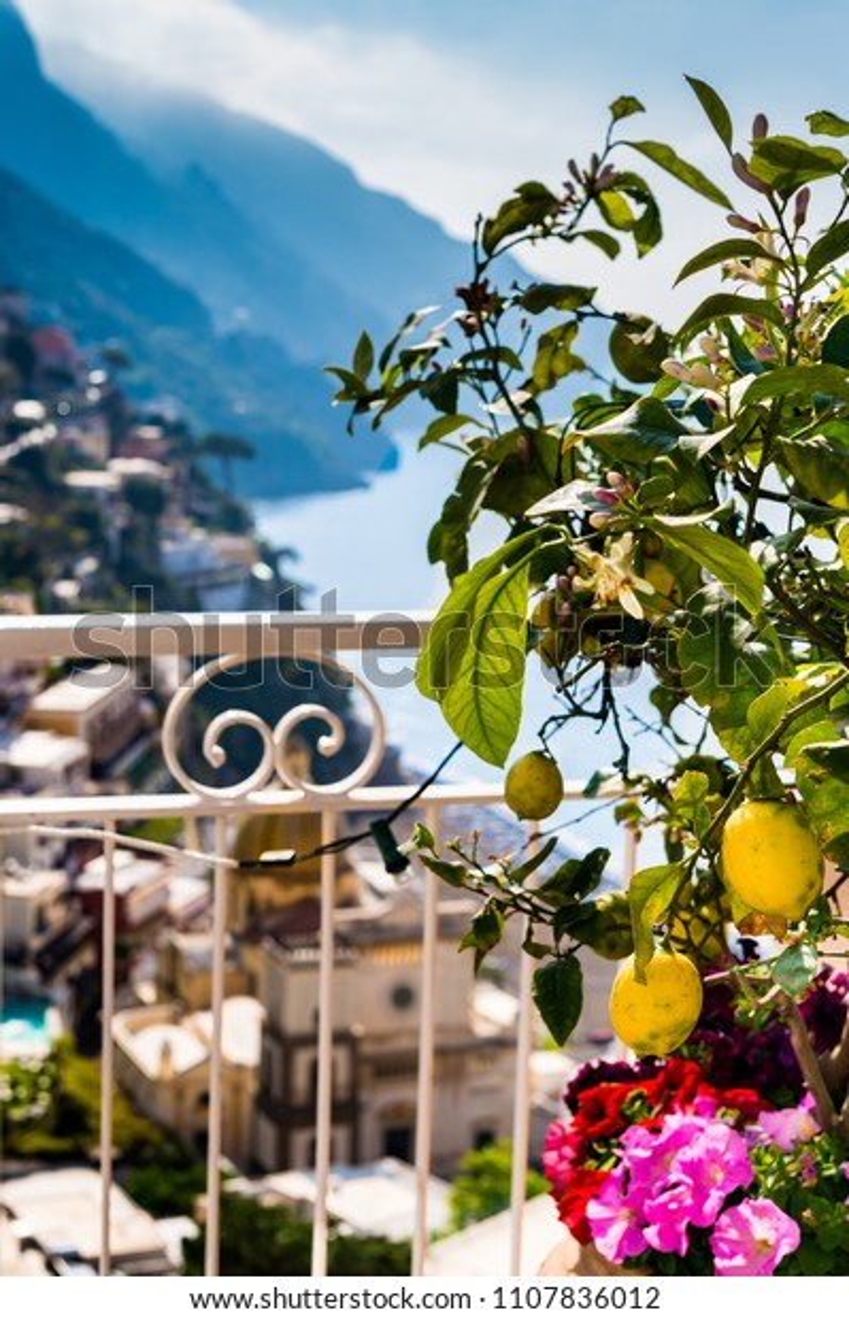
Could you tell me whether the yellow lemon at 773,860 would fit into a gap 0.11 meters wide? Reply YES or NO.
YES
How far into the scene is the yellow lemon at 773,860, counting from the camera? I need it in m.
The camera is separated from the yellow lemon at 773,860 by 1.73 meters.
